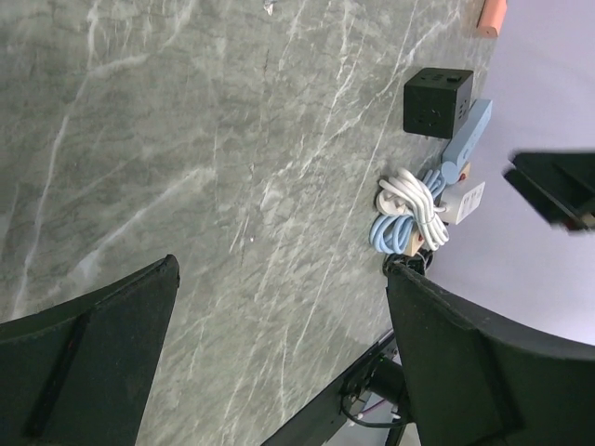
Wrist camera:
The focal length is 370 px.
In this picture, how far from the camera is the spot at (519, 100), in millimeters? Roughly is fine. Approx. 665 mm.
Does the spot at (94, 275) appear deeper in the image than the spot at (232, 161)? Nope.
What distance separates the spot at (412, 398) from the spot at (89, 123), in millimeters? Roughly is fine. Approx. 174 mm.
What's the range from the camera to the spot at (333, 181), in millimeters? Roughly is fine. Approx. 352 mm.
Depth reading at the spot at (89, 123), in millimeters? Roughly is fine. Approx. 166 mm.
Estimate the real-world distance between the spot at (232, 161) and the spot at (519, 100). Measure in millimeters. Roughly is fine. Approx. 649 mm.
Work out how much farther the spot at (325, 51) lies from the camera than the spot at (412, 398) does. Measure in millimeters. Roughly is fine. Approx. 168 mm.
Measure the spot at (94, 275) to the spot at (333, 181), straight line. Measure in millimeters. Roughly is fine. Approx. 226 mm.
